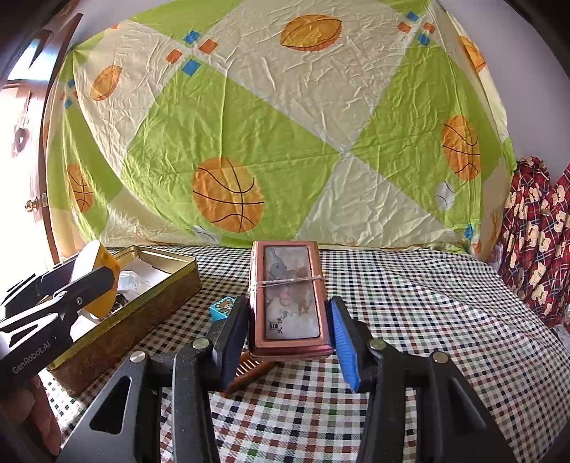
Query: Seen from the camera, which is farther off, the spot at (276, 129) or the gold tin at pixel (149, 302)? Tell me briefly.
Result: The spot at (276, 129) is farther.
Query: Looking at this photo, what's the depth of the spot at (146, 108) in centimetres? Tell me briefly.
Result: The camera is 35.4 cm from the spot at (146, 108).
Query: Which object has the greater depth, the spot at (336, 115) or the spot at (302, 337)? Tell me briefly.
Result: The spot at (336, 115).
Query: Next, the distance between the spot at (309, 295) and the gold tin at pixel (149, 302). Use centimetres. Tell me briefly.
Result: The distance is about 21.4 cm.
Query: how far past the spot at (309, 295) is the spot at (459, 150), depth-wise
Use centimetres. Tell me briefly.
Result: Roughly 23.7 cm farther from the camera.
